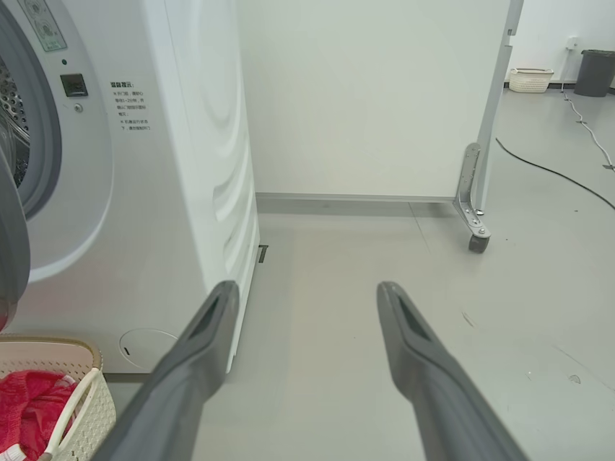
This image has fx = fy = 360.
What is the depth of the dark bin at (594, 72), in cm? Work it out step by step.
Actual size ~ 22.4 cm
Opposite edges: (579, 69), (614, 76)
Size in the image = sqrt((614 - 579)**2 + (76 - 69)**2) = 36 px
Depth = focal length * actual size / size in the image = 360 * 22.4 / 36 = 224.0 cm
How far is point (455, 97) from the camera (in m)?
0.809
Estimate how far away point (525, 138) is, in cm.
162.8
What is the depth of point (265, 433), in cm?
51.2
